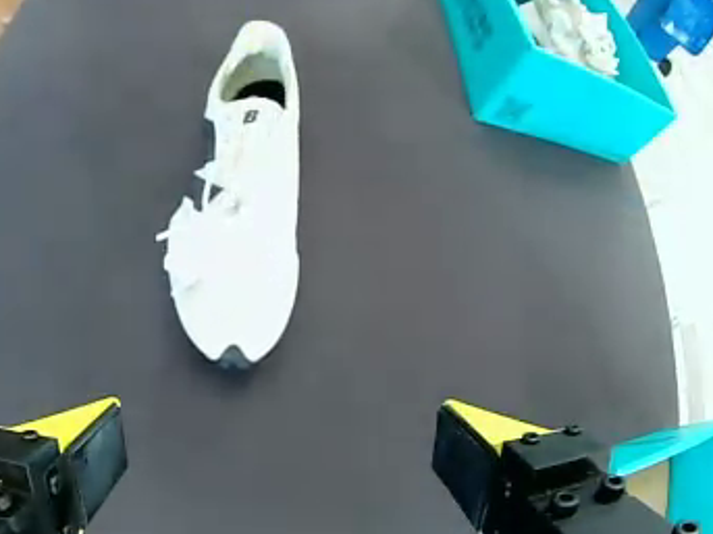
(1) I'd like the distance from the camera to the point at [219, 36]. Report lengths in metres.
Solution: 0.465 m.
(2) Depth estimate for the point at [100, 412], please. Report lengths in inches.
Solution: About 3.5 in from the camera.
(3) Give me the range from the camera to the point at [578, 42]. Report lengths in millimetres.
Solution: Approximately 560 mm.
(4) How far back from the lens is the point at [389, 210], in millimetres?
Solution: It's about 443 mm away.
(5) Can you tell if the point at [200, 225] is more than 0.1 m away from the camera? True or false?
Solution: True
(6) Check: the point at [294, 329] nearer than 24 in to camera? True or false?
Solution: True
